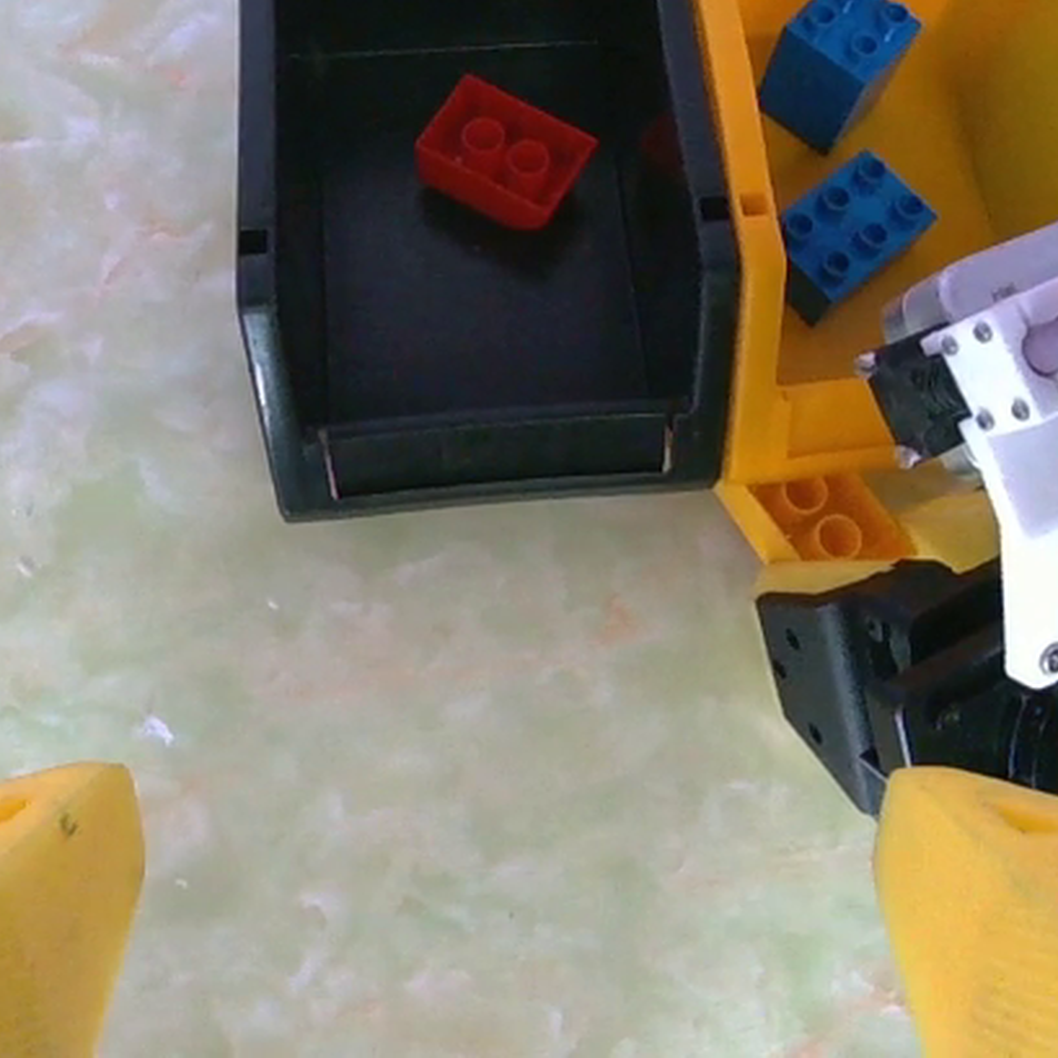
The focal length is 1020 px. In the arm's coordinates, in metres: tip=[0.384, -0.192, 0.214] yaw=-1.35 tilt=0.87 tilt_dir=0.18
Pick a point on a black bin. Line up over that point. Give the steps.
Black bin: pixel (497, 461)
Where the gripper would land: (477, 793)
Error right in the picture ~ 0.003 m
Error up in the picture ~ 0.083 m
Picture right, in the arm's axes = (cos(yaw), sin(yaw)) = (cos(-1.35), sin(-1.35)) = (0.219, -0.976)
Picture up, in the arm's axes = (-sin(yaw), cos(yaw)) = (0.976, 0.219)
Move = error right * picture right + error up * picture up = 0.003 * (0.219, -0.976) + 0.083 * (0.976, 0.219) = (0.082, 0.015) m
New position = tip + move = (0.384, -0.192) + (0.082, 0.015) = (0.466, -0.177) m
Length of the move = sqrt(0.082**2 + 0.015**2) = 0.083 m
Already lined up (within 0.02 m)? 0.083 >= 0.02, so no
